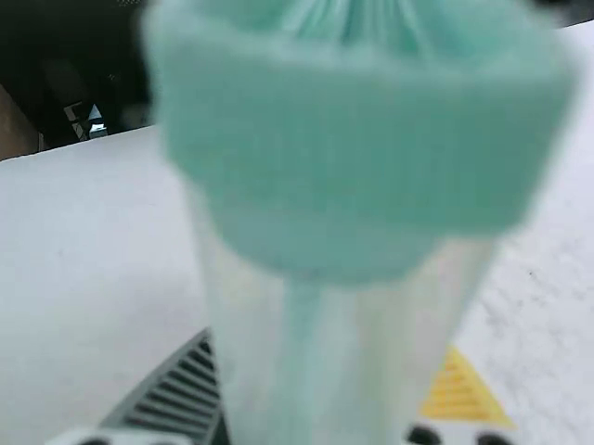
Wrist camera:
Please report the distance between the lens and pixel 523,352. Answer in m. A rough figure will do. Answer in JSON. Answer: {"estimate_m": 0.23}
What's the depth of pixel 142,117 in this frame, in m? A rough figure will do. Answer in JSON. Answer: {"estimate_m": 0.59}
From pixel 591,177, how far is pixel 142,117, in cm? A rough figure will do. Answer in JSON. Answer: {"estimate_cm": 53}
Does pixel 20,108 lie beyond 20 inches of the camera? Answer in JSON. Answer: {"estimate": true}
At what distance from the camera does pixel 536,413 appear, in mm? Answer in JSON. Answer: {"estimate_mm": 211}
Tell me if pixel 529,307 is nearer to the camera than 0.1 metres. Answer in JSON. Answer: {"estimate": false}
